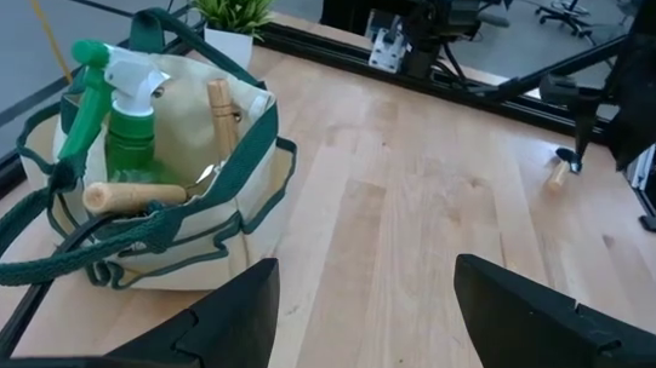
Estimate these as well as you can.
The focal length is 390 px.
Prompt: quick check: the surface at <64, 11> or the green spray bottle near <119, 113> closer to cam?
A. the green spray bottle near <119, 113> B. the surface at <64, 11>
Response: A. the green spray bottle near <119, 113>

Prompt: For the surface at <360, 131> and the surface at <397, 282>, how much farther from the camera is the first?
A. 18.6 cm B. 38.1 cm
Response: A. 18.6 cm

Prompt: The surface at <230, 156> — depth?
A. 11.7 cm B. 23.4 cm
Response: B. 23.4 cm

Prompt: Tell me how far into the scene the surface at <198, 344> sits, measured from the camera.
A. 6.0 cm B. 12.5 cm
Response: A. 6.0 cm

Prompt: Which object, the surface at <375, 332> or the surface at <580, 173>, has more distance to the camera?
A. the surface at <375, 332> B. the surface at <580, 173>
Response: B. the surface at <580, 173>

